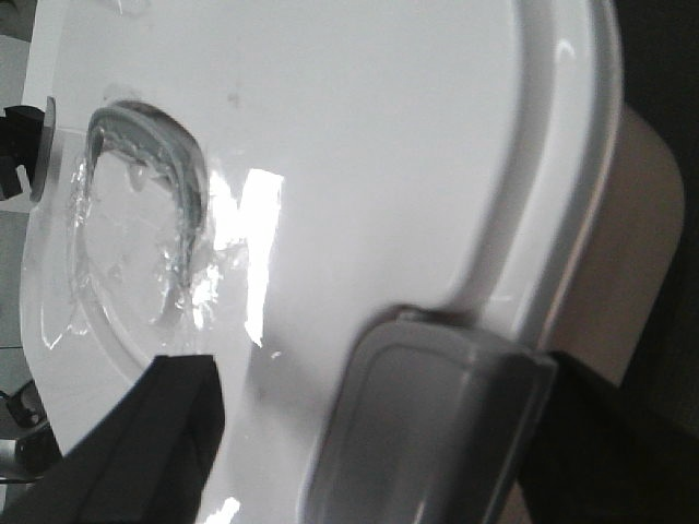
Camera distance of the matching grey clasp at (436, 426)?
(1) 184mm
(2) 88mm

(2)

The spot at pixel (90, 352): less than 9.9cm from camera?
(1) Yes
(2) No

(2)

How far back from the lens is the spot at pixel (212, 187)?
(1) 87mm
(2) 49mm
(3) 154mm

(3)

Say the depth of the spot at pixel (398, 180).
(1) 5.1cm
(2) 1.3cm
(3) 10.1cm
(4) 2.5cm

(3)

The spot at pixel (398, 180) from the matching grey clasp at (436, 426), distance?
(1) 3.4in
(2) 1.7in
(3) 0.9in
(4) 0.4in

(2)

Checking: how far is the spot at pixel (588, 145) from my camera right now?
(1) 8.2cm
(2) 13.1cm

(1)

